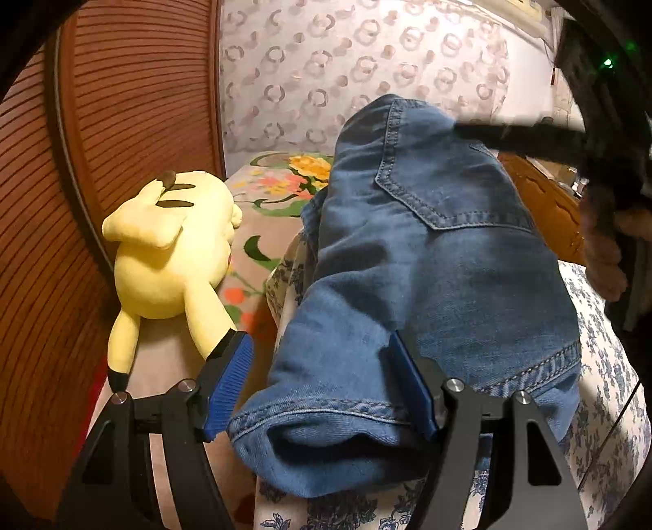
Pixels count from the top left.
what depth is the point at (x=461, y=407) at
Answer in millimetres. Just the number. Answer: 61
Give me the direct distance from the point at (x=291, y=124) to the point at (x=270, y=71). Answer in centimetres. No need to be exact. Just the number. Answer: 47
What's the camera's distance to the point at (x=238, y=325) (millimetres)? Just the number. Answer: 392
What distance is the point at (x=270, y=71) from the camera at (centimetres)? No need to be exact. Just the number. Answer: 135
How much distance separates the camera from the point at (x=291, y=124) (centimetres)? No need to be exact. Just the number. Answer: 165
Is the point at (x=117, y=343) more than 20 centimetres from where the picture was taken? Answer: Yep.
